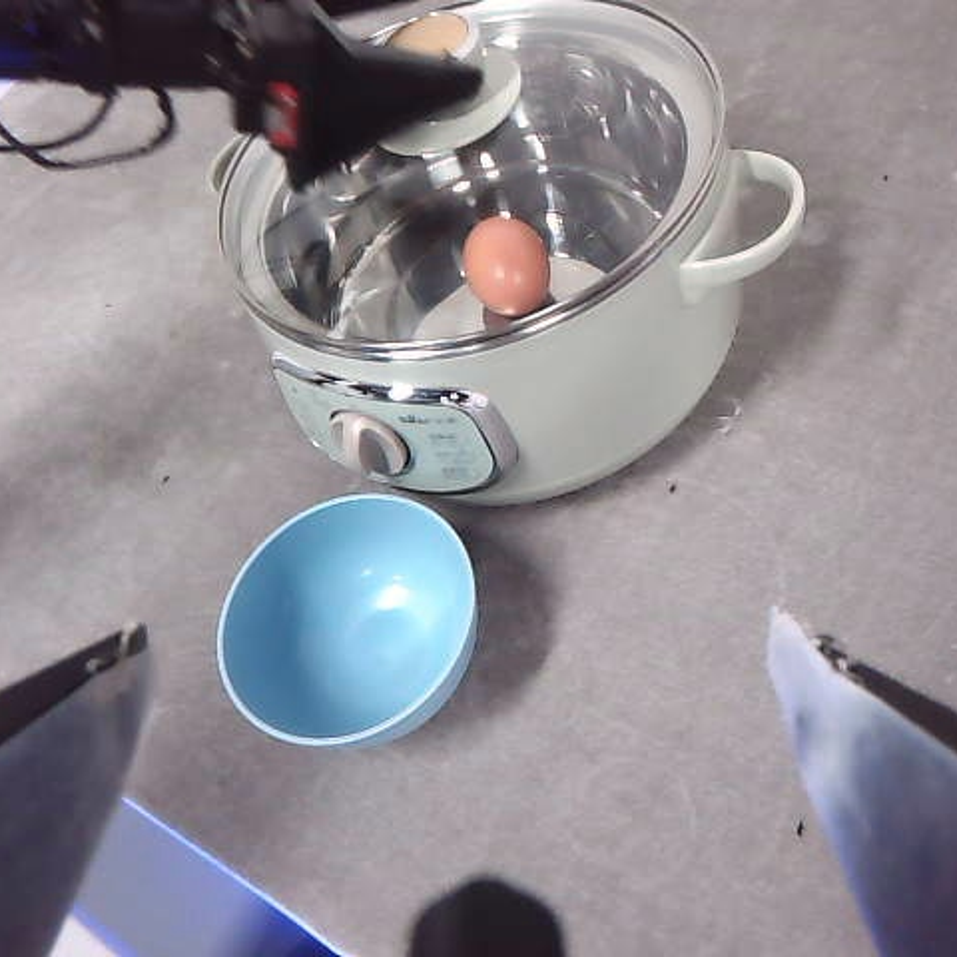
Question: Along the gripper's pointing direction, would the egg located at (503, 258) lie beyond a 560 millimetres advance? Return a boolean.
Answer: false

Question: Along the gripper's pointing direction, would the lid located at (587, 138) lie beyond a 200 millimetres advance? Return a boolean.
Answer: true

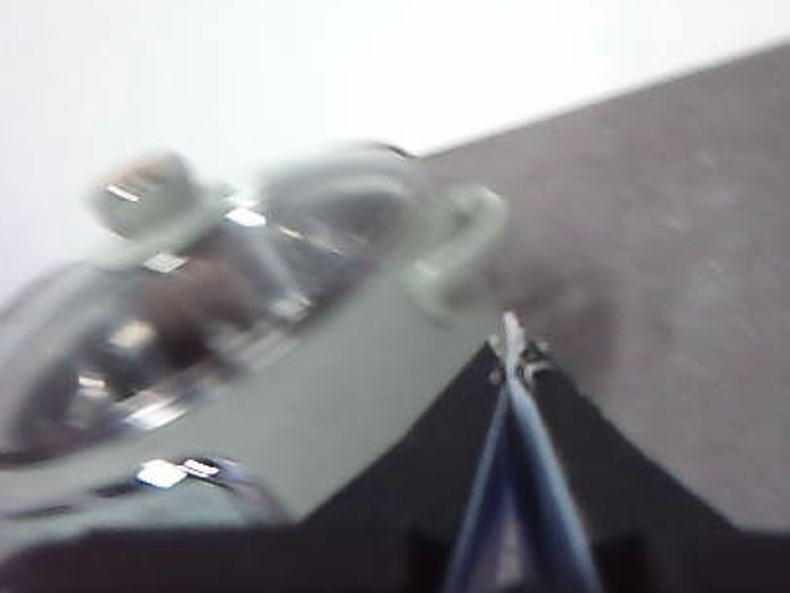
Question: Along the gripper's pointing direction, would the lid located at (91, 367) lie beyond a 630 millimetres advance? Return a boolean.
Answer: false

